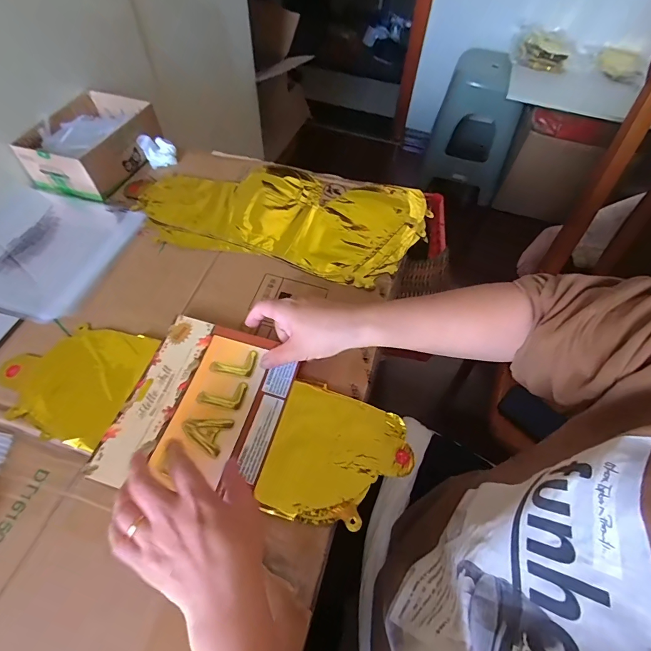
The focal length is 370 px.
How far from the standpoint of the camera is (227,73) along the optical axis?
4.006 ft

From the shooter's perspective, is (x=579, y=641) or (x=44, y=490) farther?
(x=44, y=490)

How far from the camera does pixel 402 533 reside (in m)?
0.435

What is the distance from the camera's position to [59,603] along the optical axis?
12.19 inches

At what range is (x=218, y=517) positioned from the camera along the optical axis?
0.927ft

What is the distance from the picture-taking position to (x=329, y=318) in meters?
0.377

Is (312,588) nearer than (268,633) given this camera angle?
No

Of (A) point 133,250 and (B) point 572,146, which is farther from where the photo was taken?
(B) point 572,146

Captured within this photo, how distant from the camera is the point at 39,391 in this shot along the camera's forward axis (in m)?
0.404

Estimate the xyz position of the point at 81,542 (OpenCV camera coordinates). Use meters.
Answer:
(-0.219, 0.194, 0.333)

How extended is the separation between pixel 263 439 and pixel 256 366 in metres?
0.082

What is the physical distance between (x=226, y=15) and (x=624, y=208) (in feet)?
4.146

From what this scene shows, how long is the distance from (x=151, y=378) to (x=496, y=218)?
2027mm

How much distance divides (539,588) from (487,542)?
4.7 cm

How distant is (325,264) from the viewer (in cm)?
52.4

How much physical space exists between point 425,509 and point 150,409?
13.20 inches

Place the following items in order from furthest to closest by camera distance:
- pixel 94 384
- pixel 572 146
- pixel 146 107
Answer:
pixel 572 146 → pixel 146 107 → pixel 94 384

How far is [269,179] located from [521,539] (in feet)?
1.891

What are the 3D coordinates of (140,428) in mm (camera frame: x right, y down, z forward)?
(-191, 106, 383)

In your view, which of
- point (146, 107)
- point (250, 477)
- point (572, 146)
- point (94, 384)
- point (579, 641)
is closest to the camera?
point (579, 641)

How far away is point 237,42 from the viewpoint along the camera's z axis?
3.782 feet

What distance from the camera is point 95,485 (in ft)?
1.157

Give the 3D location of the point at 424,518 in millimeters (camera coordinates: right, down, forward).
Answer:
(114, 223, 428)
